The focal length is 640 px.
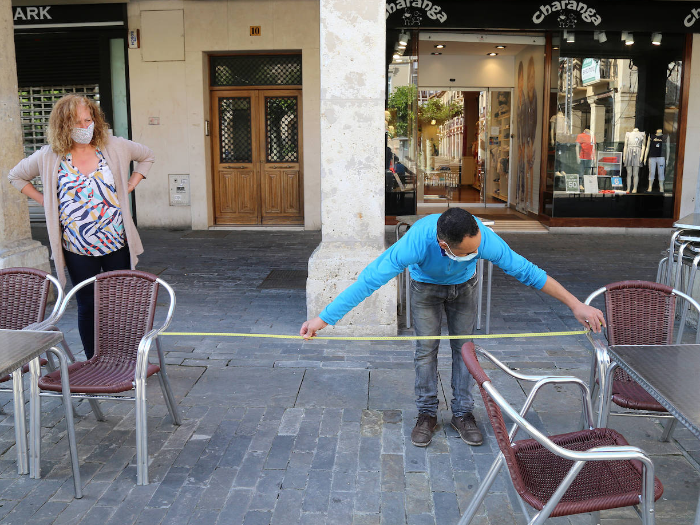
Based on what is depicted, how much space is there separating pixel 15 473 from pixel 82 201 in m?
1.64

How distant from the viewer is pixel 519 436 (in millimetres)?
3957

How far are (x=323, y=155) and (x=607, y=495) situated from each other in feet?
11.9

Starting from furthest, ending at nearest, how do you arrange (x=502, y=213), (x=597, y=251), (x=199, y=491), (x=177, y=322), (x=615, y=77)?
1. (x=502, y=213)
2. (x=615, y=77)
3. (x=597, y=251)
4. (x=177, y=322)
5. (x=199, y=491)

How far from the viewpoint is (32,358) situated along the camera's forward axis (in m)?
2.77

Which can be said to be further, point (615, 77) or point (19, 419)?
point (615, 77)

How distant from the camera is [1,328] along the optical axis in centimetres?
371

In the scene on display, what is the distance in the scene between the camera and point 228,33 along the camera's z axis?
434 inches

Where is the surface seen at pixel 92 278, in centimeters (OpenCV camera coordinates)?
(-146, 9, 363)

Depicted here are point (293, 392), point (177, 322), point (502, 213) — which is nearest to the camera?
point (293, 392)

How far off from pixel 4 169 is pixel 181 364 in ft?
9.33

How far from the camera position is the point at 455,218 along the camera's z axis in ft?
9.26

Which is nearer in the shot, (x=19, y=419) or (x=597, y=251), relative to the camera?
(x=19, y=419)

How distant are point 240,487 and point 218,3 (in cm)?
975

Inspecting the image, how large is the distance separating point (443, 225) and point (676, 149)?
1022cm

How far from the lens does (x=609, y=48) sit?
1116 cm

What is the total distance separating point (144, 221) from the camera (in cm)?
1172

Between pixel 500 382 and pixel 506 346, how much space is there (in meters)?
0.87

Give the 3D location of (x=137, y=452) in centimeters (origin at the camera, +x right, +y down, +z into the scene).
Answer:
(-103, 92, 311)

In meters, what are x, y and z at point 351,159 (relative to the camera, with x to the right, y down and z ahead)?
(0.01, -0.85, 5.29)

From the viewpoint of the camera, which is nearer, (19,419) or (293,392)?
(19,419)

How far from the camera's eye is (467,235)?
280 cm

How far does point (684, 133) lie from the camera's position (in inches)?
445
